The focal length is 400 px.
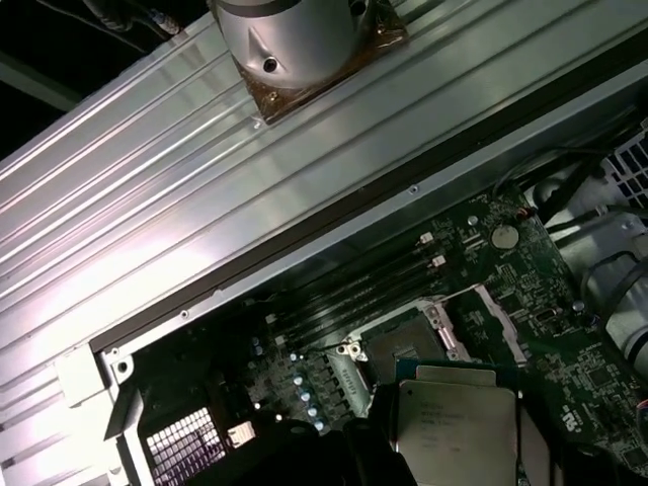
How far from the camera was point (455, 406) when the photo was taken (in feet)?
0.46

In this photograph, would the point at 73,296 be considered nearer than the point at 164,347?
No

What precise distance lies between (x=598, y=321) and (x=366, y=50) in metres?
0.30

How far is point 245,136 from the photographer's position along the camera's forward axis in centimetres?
41.1

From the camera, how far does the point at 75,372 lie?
24.0 cm

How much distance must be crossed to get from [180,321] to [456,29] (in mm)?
334

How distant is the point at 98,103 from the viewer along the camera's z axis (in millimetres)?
482

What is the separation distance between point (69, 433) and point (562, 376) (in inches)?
19.61

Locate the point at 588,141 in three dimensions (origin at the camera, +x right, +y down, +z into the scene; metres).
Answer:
(0.195, -0.080, 0.290)

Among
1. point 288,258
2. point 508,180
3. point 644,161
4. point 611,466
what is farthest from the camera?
point 508,180

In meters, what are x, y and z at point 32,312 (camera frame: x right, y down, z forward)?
(-0.355, 0.076, 0.487)

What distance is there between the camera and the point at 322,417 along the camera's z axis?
1.134 feet

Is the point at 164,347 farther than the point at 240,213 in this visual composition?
No

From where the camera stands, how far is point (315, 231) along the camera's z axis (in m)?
0.21

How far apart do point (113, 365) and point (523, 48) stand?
0.39 m

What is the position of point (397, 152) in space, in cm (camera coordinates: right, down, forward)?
(6.8, -8.9, 36.1)

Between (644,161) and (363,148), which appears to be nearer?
(644,161)

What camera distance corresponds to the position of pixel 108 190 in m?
0.46

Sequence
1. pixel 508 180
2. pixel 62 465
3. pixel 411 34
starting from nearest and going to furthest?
pixel 508 180, pixel 411 34, pixel 62 465

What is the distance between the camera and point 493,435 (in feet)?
0.45

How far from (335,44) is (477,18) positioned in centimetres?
12.6

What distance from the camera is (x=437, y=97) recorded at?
35.4 centimetres

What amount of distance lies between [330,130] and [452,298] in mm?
191
